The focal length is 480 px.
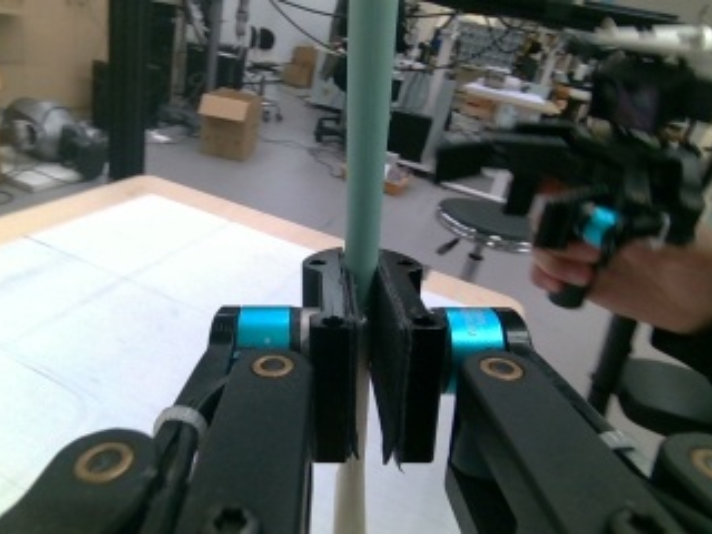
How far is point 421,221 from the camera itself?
270.6cm

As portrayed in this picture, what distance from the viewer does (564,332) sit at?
80.34 inches

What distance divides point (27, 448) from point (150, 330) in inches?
5.25

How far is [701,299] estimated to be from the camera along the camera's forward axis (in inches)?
12.33

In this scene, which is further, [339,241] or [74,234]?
[339,241]

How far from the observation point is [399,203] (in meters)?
2.910

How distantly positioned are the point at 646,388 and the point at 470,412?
0.419 m

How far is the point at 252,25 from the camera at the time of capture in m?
4.007

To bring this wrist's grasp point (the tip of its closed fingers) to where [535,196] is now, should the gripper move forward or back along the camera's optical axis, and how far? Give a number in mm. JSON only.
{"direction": "forward", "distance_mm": 186}

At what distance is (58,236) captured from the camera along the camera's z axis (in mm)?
478

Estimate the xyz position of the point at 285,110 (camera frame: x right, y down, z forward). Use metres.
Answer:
(-0.709, -1.567, 4.777)

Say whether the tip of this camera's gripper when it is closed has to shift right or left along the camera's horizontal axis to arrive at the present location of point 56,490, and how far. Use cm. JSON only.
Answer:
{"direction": "left", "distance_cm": 3.0}

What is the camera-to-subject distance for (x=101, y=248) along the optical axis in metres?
0.477

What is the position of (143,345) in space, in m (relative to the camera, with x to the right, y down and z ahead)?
(-0.168, 0.062, 0.366)

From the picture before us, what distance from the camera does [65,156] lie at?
86.14 inches

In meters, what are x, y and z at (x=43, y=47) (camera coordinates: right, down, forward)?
(-1.740, -1.223, 2.513)

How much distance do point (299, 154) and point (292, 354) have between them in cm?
346.5

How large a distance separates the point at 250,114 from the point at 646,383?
284.1cm

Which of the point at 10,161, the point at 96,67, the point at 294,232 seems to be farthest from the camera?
the point at 96,67

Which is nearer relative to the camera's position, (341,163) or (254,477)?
(254,477)

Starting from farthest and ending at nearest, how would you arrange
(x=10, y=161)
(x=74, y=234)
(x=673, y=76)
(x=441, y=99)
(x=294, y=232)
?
1. (x=441, y=99)
2. (x=10, y=161)
3. (x=294, y=232)
4. (x=74, y=234)
5. (x=673, y=76)

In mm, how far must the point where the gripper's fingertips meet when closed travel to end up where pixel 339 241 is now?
546

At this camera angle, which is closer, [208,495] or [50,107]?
[208,495]

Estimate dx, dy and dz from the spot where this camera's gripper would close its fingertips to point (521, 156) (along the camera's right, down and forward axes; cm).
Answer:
(9.5, -7.0, 17.1)

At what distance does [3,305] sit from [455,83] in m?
3.765

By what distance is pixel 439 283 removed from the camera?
610mm

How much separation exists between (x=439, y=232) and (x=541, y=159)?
2.366 metres
